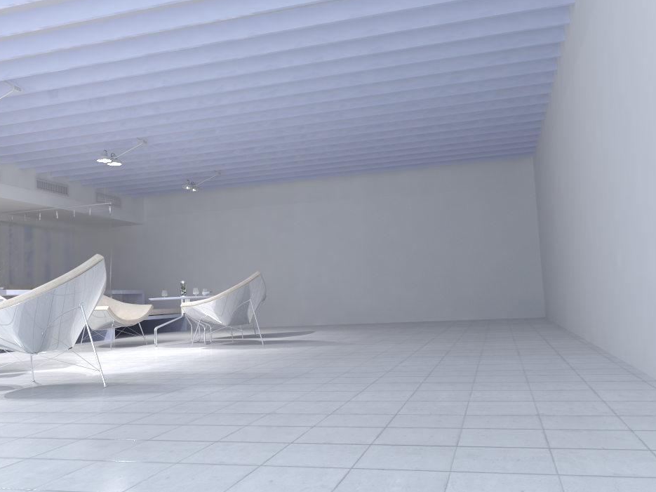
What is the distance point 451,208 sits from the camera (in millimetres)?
10222

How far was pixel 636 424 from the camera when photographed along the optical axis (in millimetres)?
1966

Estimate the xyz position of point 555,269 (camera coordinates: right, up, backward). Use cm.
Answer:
(271, -28, -747)

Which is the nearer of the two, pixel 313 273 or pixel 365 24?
pixel 365 24

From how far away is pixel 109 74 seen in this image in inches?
214

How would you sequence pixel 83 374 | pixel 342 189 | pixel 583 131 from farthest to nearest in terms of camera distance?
pixel 342 189 > pixel 583 131 > pixel 83 374

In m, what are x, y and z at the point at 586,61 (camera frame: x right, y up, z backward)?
(1.71, 1.22, -4.15)

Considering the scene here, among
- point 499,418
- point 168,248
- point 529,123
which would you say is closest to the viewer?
point 499,418

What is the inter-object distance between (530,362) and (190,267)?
8.49 m

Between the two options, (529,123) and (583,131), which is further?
(529,123)

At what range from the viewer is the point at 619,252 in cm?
353

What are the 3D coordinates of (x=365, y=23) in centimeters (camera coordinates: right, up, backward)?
(29, 173, -485)

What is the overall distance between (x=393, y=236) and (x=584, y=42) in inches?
252

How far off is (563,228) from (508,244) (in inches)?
147

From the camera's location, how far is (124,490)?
4.89 ft

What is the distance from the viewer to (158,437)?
6.82 feet

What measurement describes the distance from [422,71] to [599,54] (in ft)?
7.44

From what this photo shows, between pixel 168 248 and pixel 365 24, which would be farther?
pixel 168 248

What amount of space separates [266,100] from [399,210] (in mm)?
4413

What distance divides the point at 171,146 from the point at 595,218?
5.46 m

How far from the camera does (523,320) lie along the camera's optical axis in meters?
9.02

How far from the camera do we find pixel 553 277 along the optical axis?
7.83 m

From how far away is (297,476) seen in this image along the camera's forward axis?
61.2 inches
